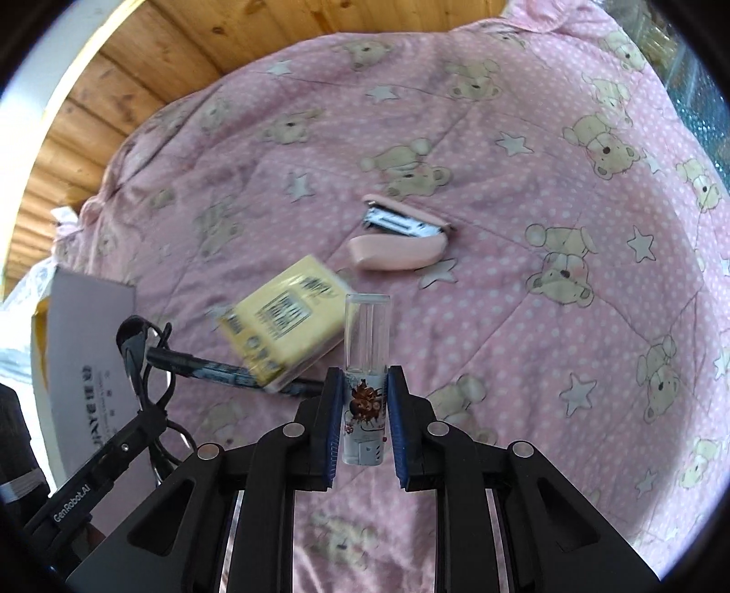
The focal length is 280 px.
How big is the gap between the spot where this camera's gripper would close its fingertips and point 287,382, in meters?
0.051

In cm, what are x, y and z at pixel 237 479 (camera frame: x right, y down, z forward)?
(-3.5, 5.0, 6.2)

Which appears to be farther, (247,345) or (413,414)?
(247,345)

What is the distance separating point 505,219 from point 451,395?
0.118 meters

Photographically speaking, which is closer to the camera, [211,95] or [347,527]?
[347,527]

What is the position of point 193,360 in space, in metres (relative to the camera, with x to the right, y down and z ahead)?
(-0.107, 0.037, 0.154)

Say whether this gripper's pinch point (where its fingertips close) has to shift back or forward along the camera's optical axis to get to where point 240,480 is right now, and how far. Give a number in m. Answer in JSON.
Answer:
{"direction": "back", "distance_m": 0.067}

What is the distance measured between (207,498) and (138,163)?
1.472ft

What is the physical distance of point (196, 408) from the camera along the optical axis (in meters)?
0.210

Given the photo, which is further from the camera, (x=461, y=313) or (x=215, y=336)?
(x=215, y=336)

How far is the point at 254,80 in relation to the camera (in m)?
0.211

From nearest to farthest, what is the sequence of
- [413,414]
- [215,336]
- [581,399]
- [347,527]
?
[413,414], [581,399], [347,527], [215,336]

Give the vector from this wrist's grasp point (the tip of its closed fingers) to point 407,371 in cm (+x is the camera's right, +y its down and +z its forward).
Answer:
(2.7, 0.5, 3.7)

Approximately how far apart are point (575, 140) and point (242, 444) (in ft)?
1.202

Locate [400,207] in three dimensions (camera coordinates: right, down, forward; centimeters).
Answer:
(2.4, -5.8, 16.5)

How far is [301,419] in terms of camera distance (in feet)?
0.279

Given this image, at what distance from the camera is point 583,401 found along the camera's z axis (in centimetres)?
12.9

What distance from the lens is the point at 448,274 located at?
0.168 metres

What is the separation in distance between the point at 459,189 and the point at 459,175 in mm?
11

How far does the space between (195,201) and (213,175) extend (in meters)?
0.034

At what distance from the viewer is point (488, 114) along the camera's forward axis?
0.573ft

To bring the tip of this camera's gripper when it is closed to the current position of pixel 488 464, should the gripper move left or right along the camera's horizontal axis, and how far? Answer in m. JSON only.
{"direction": "right", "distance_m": 0.036}

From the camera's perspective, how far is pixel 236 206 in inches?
8.98

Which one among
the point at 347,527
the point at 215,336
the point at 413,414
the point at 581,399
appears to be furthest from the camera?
the point at 215,336

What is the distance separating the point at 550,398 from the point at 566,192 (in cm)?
14.2

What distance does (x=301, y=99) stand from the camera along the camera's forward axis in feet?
0.735

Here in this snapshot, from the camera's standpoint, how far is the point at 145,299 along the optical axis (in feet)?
0.840
